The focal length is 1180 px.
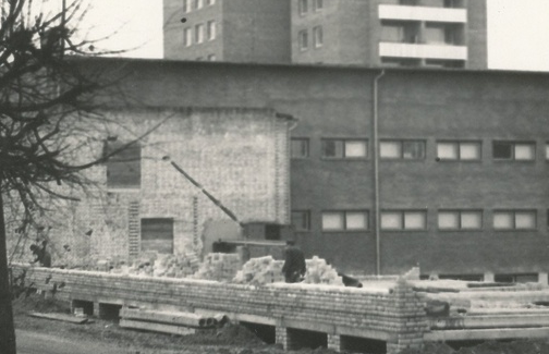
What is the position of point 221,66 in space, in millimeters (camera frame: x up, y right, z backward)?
(4295, -2059, -46315)

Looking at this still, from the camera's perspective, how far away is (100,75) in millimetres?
11430

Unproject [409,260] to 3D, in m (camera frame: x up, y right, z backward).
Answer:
(-3.40, 5.45, -48.02)

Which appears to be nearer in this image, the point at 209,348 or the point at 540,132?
the point at 209,348

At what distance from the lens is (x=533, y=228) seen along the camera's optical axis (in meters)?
49.9

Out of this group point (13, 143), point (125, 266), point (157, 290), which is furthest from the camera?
point (125, 266)

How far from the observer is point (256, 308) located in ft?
91.9

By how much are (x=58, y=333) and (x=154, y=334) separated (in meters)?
2.79

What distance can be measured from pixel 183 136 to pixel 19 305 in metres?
8.78

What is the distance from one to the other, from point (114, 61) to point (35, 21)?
125 inches

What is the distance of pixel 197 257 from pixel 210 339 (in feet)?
28.6

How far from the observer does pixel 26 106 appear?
10568 mm

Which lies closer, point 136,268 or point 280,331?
point 280,331

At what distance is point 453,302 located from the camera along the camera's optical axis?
2584 cm

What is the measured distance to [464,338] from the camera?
78.0 feet

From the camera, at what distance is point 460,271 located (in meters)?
48.7

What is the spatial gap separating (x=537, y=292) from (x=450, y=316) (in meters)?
6.18

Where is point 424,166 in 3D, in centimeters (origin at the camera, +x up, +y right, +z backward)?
(44, 617, -4864)

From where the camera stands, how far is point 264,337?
29.0m

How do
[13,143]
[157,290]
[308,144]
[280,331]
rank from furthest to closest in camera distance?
1. [308,144]
2. [157,290]
3. [280,331]
4. [13,143]

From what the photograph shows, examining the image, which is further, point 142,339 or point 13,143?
point 142,339

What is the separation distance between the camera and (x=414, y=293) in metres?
23.7

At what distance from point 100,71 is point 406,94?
37.7 meters
